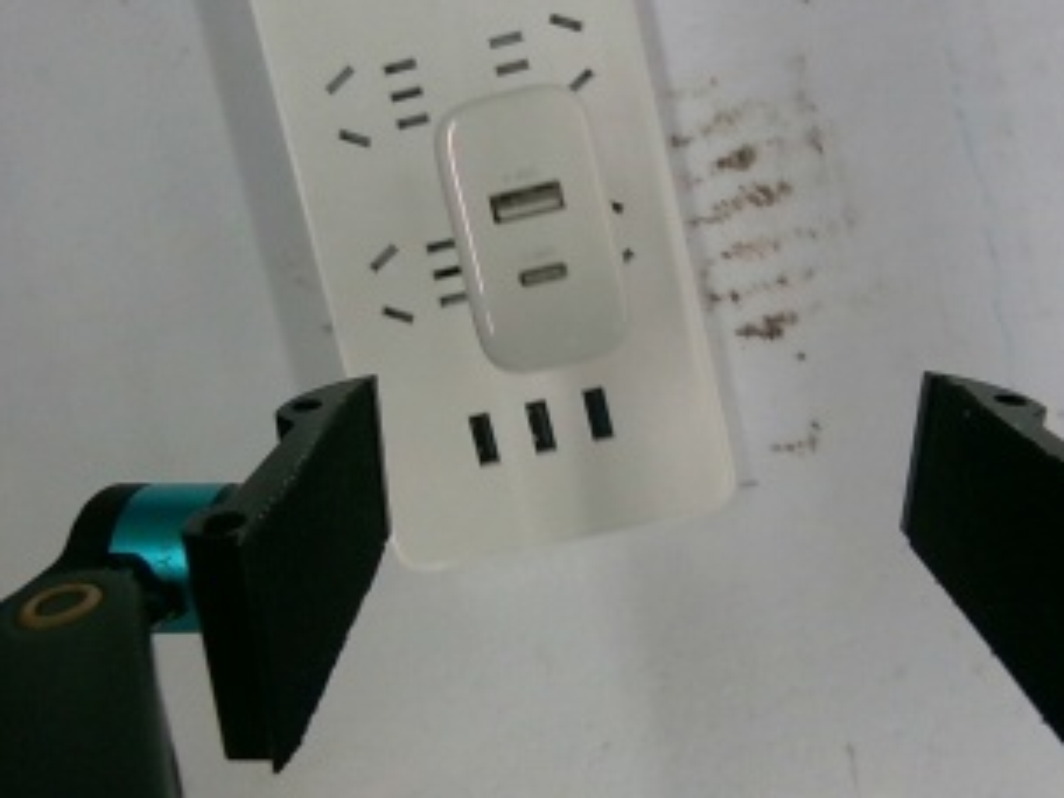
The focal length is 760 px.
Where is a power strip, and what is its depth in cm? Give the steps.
Pixel: (554, 453)
Edges: (319, 269), (674, 192)
Size in the image = sqrt((674 - 319)**2 + (269 - 192)**2) = 363 px
Actual size ~ 8.5 cm
Depth = focal length * actual size / size in the image = 760 * 8.5 / 363 = 17.8 cm
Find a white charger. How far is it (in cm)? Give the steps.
Pixel: (519, 155)
Edges: (504, 96), (563, 362)
Size in the image = sqrt((563 - 504)**2 + (362 - 96)**2) = 272 px
Actual size ~ 6.2 cm
Depth = focal length * actual size / size in the image = 760 * 6.2 / 272 = 17.3 cm
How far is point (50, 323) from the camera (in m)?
0.214
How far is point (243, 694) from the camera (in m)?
0.068
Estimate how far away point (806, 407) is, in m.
0.208
